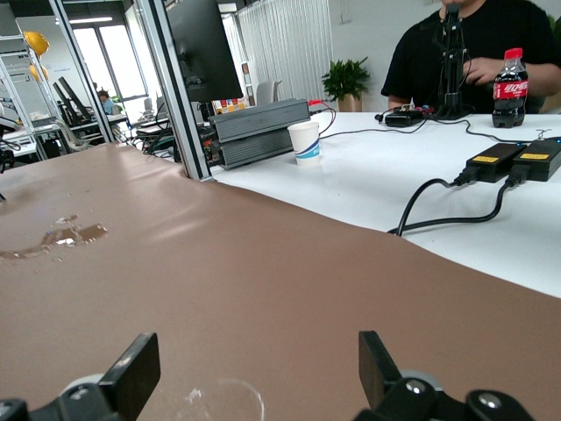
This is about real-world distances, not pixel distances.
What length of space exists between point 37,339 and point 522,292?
447mm

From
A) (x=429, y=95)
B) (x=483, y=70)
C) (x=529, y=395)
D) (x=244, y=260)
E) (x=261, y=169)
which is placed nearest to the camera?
(x=529, y=395)

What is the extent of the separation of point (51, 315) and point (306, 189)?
416 mm

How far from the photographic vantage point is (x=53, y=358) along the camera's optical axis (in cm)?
30.3

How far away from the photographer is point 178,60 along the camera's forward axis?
65.3 centimetres

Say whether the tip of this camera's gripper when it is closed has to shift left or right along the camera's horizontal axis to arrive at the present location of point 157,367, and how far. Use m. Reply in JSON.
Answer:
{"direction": "left", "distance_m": 0.044}

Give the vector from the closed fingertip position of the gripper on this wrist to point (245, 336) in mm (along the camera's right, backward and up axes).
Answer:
(-20, -122, -45)

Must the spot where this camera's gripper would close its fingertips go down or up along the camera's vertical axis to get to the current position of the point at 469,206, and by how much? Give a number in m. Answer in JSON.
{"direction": "up", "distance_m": 0.067}

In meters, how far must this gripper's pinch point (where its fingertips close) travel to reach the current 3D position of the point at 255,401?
0.094

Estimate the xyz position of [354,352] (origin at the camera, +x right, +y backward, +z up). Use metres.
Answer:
(0.053, -0.250, -0.104)

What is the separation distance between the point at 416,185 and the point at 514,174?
129 mm

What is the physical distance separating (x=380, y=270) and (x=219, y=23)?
92.7 cm

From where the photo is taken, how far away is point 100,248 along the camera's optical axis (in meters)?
0.509

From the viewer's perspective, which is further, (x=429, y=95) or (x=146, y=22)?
(x=429, y=95)

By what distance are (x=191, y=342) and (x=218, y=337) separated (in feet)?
0.079

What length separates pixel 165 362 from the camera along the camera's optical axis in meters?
0.274

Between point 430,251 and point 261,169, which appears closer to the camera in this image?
point 430,251

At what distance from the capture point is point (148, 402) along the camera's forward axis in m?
0.243

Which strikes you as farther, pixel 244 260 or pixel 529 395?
pixel 244 260

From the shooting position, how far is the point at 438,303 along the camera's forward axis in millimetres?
279

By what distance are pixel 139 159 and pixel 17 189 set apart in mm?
366

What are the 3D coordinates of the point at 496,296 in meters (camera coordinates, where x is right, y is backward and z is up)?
(0.174, -0.273, -0.069)

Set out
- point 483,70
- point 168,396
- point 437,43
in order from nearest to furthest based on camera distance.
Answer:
point 168,396
point 483,70
point 437,43

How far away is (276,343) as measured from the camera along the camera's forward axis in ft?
0.894

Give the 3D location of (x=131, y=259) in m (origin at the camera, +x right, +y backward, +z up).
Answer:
(-0.206, -0.459, -0.064)

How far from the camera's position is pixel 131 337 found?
312 millimetres

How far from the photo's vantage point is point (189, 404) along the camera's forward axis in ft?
0.767
